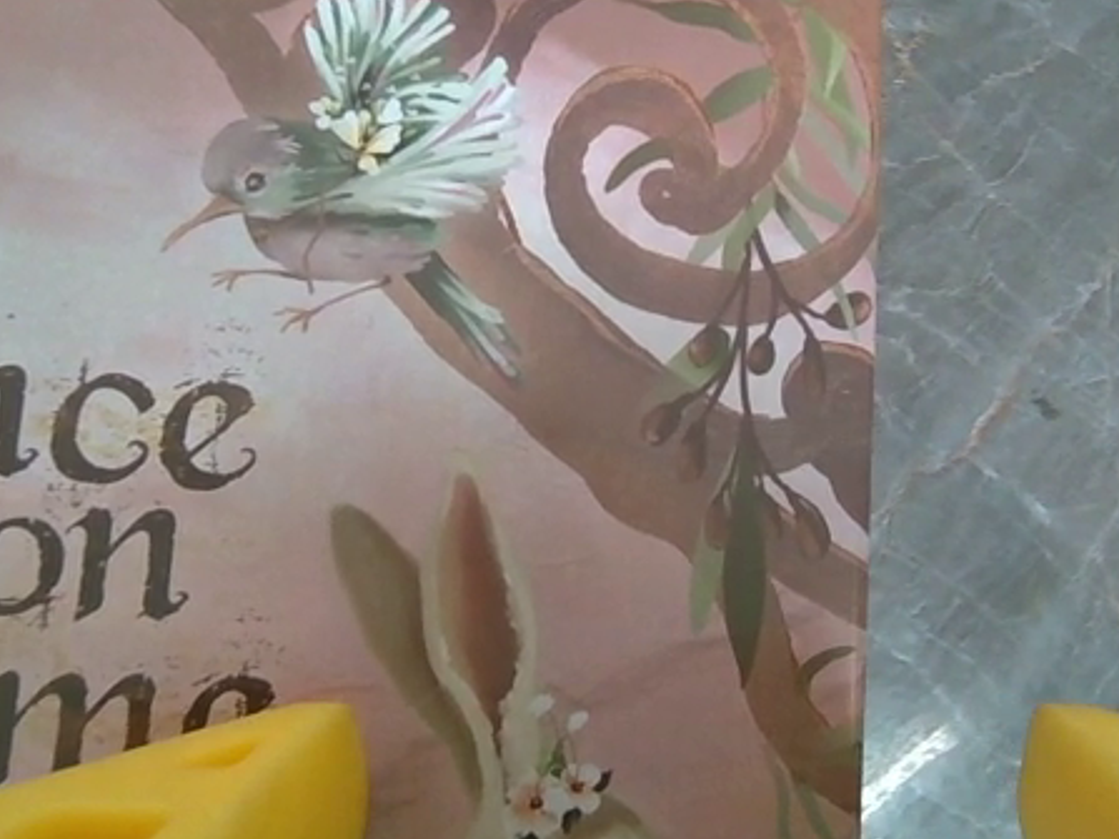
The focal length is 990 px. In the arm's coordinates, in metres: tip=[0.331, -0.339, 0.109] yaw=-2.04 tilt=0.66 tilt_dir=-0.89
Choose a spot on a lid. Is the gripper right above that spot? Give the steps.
Lid: at (116, 206)
Where the gripper would land: (663, 730)
Error right in the picture ≈ -0.054 m
Error up in the picture ≈ 0.052 m
Picture right, in the arm's axes = (cos(yaw), sin(yaw)) = (cos(-2.04), sin(-2.04)) = (-0.452, -0.892)
Picture up, in the arm's axes = (-sin(yaw), cos(yaw)) = (0.892, -0.452)
Move = error right × picture right + error up × picture up = -0.054 × (-0.452, -0.892) + 0.052 × (0.892, -0.452) = (0.071, 0.025) m
New position = tip + move = (0.331, -0.339) + (0.071, 0.025) = (0.402, -0.314) m
Distance to move = √(0.071² + 0.025²) = 0.075 m
Lined up (within 0.02 m)? 0.075 ≥ 0.02, so no
